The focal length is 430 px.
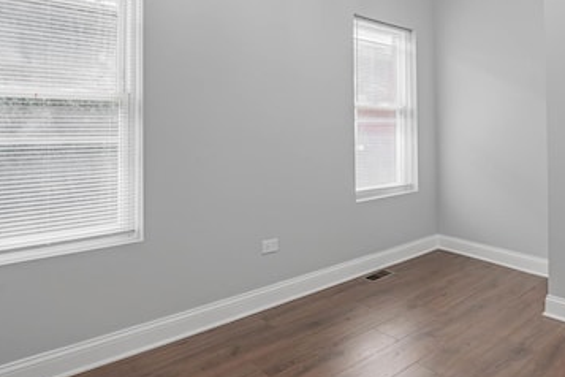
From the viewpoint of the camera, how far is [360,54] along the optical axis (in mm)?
3898

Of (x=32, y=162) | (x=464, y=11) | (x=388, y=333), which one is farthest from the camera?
(x=464, y=11)

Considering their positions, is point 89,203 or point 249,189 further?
point 249,189

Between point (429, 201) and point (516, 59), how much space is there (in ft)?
5.47

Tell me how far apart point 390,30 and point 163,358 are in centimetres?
339

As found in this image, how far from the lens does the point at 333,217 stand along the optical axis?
12.1 ft

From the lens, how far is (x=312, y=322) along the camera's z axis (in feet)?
10.1

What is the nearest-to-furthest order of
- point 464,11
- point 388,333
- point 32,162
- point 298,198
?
1. point 32,162
2. point 388,333
3. point 298,198
4. point 464,11

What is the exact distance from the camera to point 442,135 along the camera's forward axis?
179 inches

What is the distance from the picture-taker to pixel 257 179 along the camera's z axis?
10.4 ft

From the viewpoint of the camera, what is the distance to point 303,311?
10.6 ft

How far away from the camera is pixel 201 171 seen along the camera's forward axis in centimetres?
291

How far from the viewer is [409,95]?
4357 millimetres

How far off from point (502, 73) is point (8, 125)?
393cm

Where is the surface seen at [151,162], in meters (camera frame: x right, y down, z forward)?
(-0.78, -0.17, 2.70)

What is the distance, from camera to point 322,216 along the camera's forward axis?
360cm

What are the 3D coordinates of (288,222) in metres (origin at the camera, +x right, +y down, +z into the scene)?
(0.06, 0.24, 3.39)

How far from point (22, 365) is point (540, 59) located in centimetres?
433

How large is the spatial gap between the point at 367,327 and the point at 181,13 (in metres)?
2.38

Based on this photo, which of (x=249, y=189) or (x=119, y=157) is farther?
(x=249, y=189)

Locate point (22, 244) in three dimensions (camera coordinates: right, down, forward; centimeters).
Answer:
(-132, 27, 240)

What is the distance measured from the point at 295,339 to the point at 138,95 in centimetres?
178
